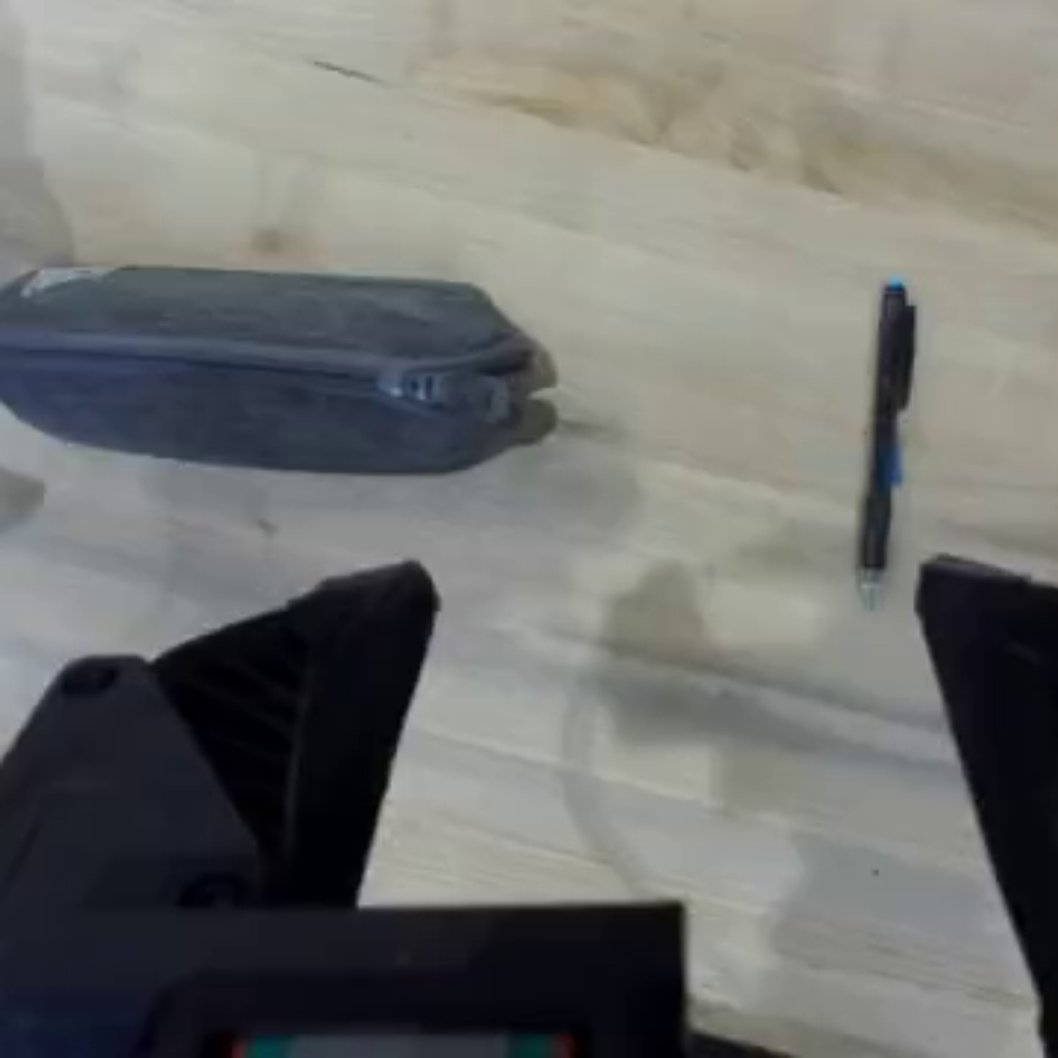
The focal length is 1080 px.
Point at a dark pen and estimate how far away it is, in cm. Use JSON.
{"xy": [900, 312], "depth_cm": 47.9}
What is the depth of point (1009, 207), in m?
0.49
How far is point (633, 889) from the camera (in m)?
0.48
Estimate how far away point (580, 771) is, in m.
0.48
